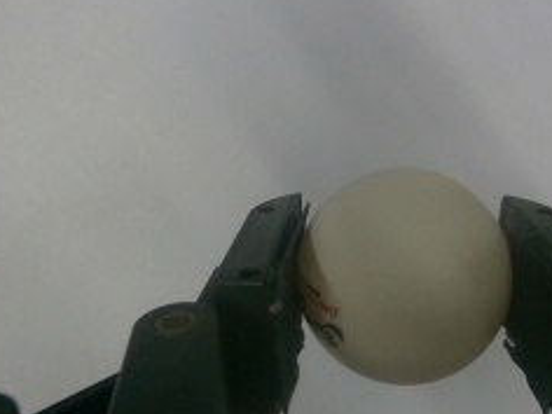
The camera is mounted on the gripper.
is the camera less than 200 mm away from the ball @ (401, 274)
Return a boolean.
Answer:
true
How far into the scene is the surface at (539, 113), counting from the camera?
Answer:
237 mm
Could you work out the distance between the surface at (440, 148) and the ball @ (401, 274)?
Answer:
168 mm
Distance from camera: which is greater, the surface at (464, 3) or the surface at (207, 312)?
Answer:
the surface at (464, 3)
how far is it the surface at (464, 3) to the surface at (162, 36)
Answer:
141 mm
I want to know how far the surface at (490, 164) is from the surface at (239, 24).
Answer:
133 mm
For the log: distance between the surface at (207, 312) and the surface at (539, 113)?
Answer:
224 mm
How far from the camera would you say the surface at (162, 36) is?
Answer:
227 mm
